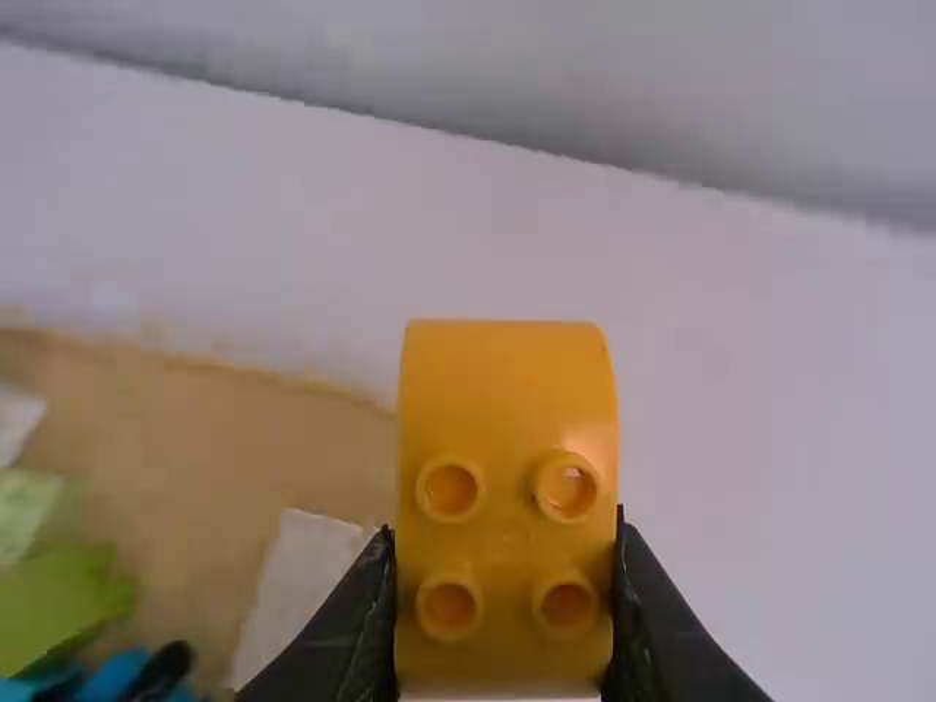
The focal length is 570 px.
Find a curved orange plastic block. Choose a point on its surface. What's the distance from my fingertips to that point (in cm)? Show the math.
Where the fingertips would meet: at (483, 563), depth ≈ 9.5 cm
Curved orange plastic block: at (508, 389), depth ≈ 8.3 cm
Forward = object depth − fingertip depth = 8.3 − 9.5 = -1.2 cm
Right of the fingertips ≈ 0.4 cm
Down from the fingertips ≈ -3.0 cm
Straight-line distance = √(forward² + right² + down²) = √((-1.2)² + 0.4² + (-3.0)²) = 3.3 cm
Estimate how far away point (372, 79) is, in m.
0.310
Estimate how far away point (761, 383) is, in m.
0.270
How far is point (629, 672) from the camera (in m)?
0.068
